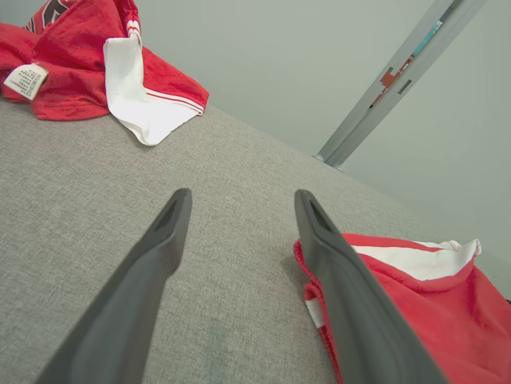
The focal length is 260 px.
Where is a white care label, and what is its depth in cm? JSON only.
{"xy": [28, 75], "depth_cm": 21.1}
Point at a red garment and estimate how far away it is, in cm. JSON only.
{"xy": [2, 46], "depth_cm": 21.9}
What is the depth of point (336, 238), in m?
0.082
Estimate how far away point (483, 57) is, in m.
0.508
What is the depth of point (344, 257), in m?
0.075
